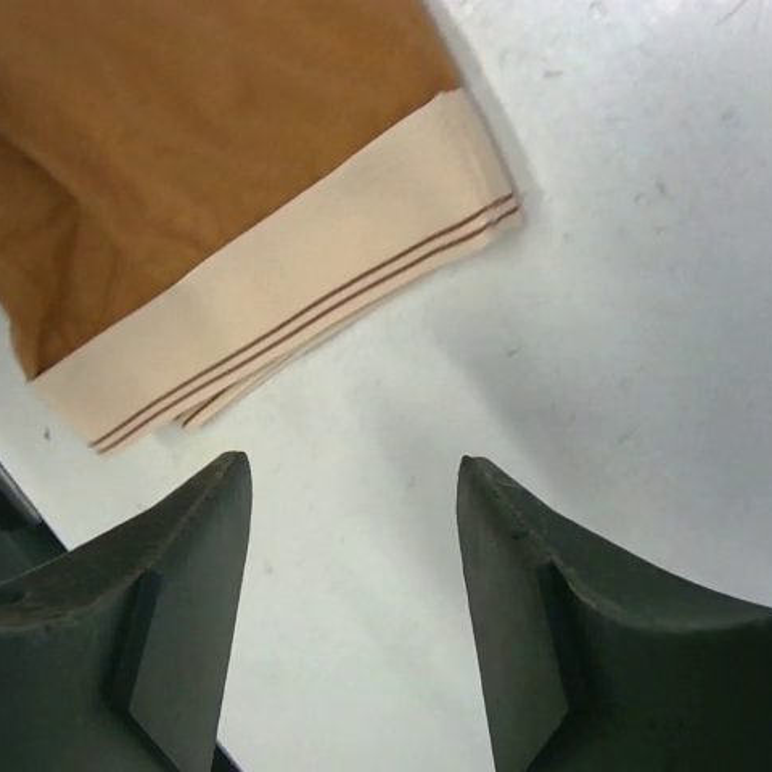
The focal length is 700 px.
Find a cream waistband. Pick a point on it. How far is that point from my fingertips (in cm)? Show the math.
Where the fingertips would meet: pixel (350, 471), depth ≈ 14.9 cm
Cream waistband: pixel (298, 288), depth ≈ 21.2 cm
Ahead = object depth − fingertip depth = 21.2 − 14.9 = 6.3 cm
Right of the fingertips ≈ -1.7 cm
Down from the fingertips ≈ -4.7 cm
Distance = √(ahead² + right² + down²) = √(6.3² + (-1.7)² + (-4.7)²) = 8.0 cm
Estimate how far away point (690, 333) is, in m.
0.177
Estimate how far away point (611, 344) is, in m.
0.185
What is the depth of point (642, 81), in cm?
15.9
